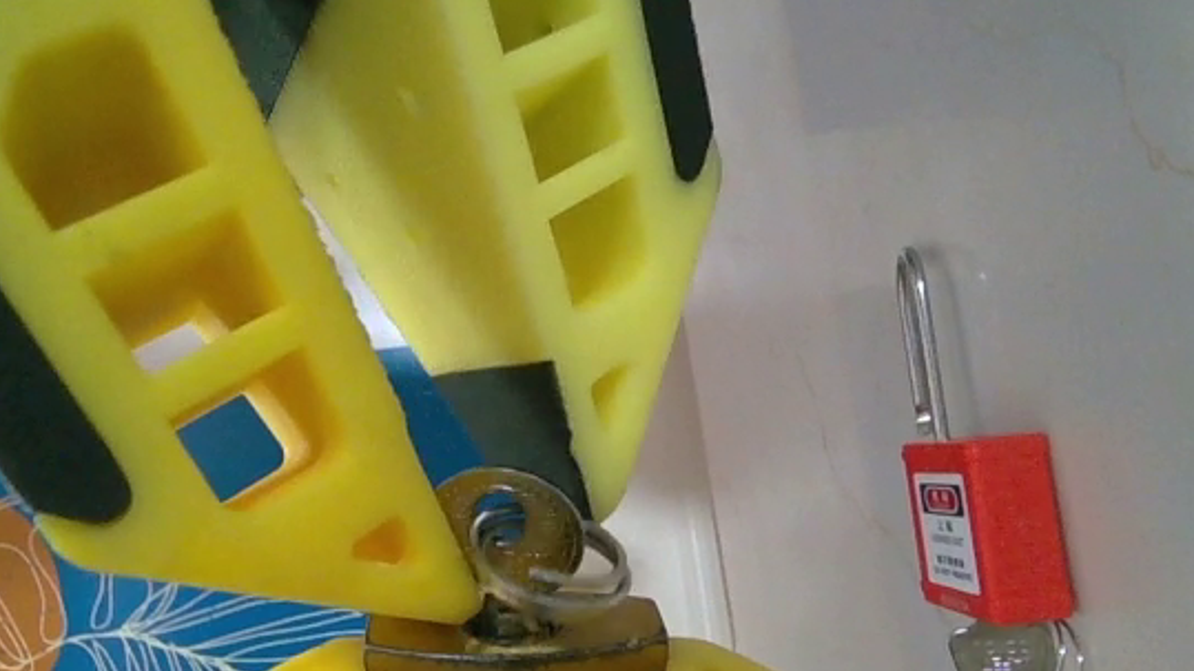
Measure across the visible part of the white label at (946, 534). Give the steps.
Real span ≈ 3.0 cm
Edge pixels: (938, 474), (955, 590)
Apparent span = √((955 − 938)² + (590 − 474)²) = 117 px
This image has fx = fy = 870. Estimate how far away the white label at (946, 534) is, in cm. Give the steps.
Distance = focal length × real span ÷ apparent span = 870 × 3.0 ÷ 117 = 22.3 cm
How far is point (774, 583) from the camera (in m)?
0.469
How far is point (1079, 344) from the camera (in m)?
0.196
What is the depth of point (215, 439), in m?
0.578
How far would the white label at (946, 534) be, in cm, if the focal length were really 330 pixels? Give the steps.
Distance = focal length × real span ÷ apparent span = 330 × 3.0 ÷ 117 = 8.5 cm
